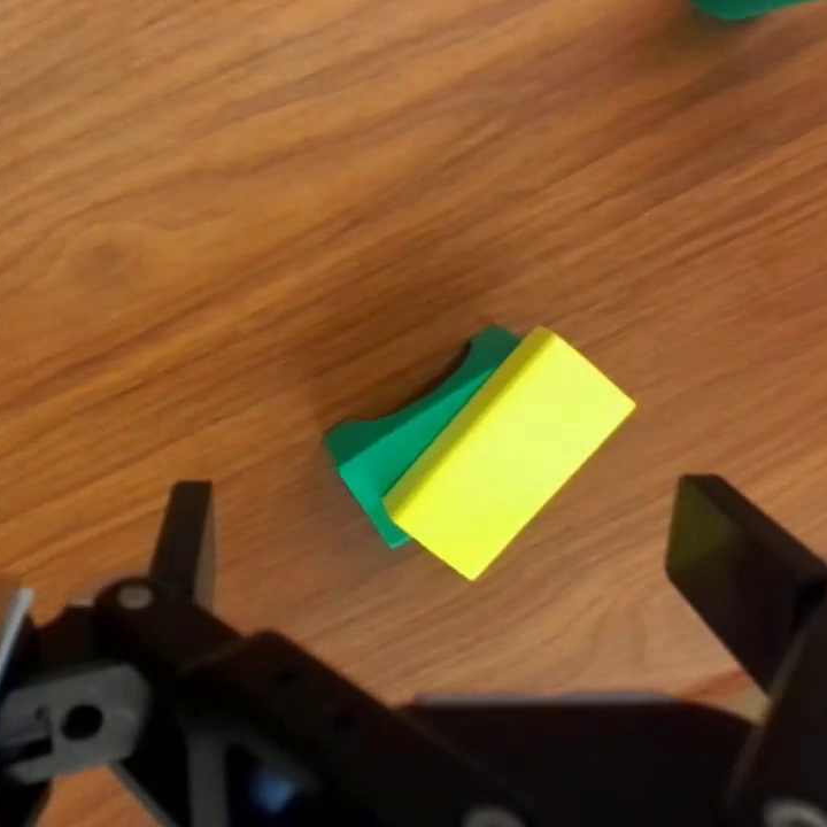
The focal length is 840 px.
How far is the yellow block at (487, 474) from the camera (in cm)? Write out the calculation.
Actual size ≈ 6.2 cm
Opposite edges: (423, 546), (589, 362)
Size in pixels = √((589 - 423)² + (546 - 362)²) = 248 px
Distance from the camera = focal length × actual size / size in pixels = 840 × 6.2 / 248 = 21.0 cm
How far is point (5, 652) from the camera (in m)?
0.100
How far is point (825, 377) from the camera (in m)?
0.259
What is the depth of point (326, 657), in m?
0.274
